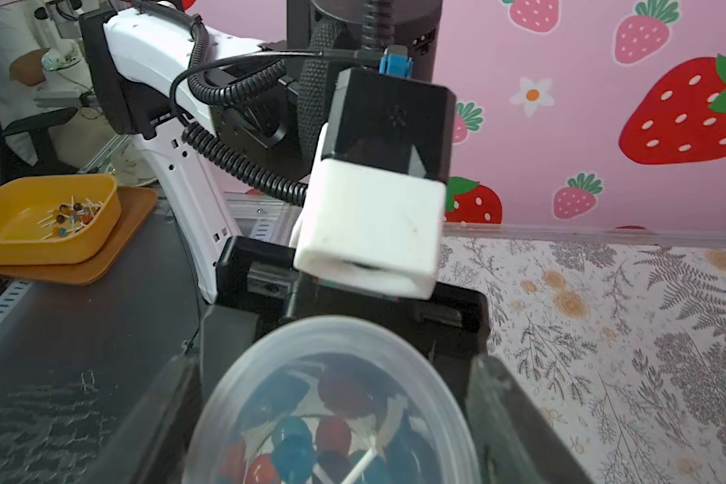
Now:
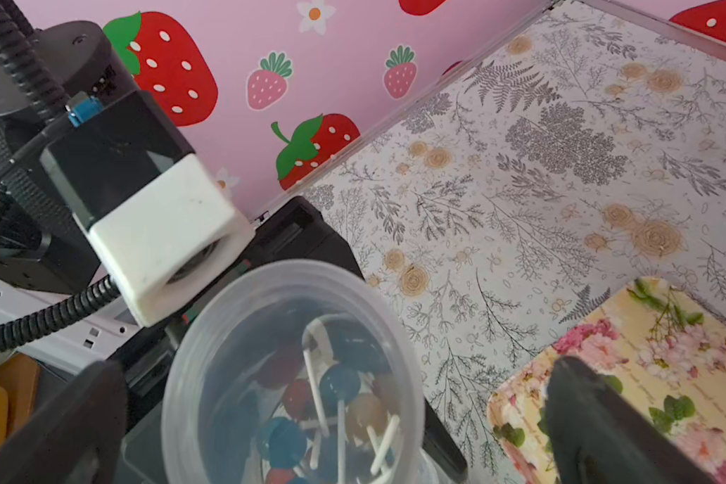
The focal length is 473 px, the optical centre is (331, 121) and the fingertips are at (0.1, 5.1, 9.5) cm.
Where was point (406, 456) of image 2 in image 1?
out of view
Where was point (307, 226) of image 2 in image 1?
[469, 330]
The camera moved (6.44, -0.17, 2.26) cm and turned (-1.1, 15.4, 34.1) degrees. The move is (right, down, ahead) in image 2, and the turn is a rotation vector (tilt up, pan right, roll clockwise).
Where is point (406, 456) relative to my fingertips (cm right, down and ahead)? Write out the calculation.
Match in image 1: out of view, so can't triangulate
Depth by eye ≈ 10.6 cm
Right of the camera ≈ 1.7 cm
Down from the camera ≈ 7.0 cm
From the fingertips = (right, down, depth) - fingertips = (1.7, 7.0, 10.6) - (0.1, 5.1, 9.5) = (1.6, 1.9, 1.1) cm
Between the fingers? no
